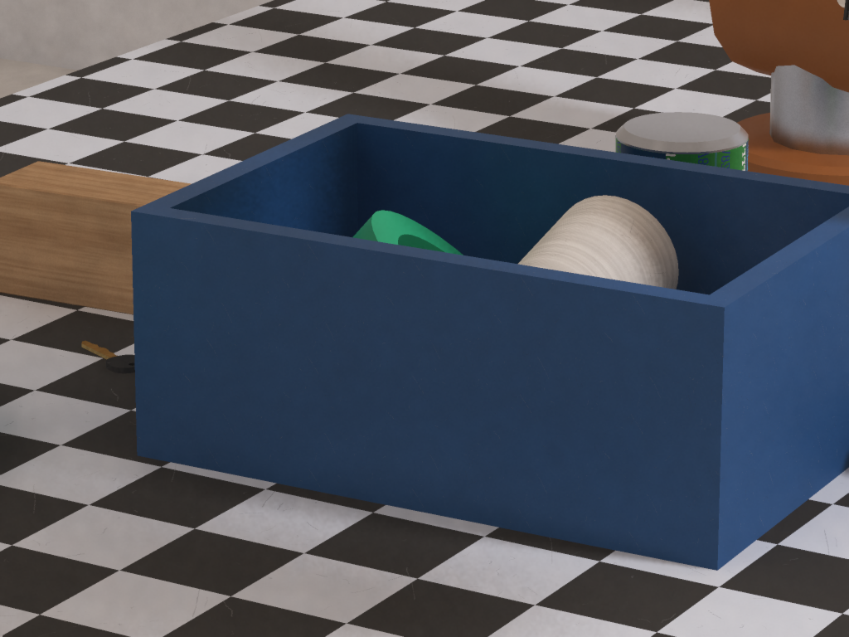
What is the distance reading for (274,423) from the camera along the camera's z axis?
1.701 metres

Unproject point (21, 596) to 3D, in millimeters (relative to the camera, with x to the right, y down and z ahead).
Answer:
(-172, 119, 1578)

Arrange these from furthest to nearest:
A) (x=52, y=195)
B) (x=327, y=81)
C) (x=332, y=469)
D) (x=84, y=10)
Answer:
(x=84, y=10) → (x=327, y=81) → (x=52, y=195) → (x=332, y=469)

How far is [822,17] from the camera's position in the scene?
6.809ft

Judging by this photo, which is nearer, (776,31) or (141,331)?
(141,331)

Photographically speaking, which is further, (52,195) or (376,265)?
(52,195)

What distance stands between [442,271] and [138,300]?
0.165m

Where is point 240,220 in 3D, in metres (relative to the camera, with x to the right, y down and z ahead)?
(-0.084, -0.045, 1.694)

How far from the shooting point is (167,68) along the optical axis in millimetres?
2454

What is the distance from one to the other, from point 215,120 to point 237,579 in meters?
0.768

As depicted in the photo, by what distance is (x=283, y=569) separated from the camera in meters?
1.608

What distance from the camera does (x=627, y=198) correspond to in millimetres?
1794

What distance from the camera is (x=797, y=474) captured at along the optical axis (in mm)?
1673

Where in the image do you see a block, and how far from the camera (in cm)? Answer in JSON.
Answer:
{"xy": [72, 233], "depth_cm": 195.2}

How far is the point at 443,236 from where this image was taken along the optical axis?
1.851 meters

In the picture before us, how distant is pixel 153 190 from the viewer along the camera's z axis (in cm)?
195.4

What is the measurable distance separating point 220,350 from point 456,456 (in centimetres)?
12.7

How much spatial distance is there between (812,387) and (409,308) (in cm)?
18.7
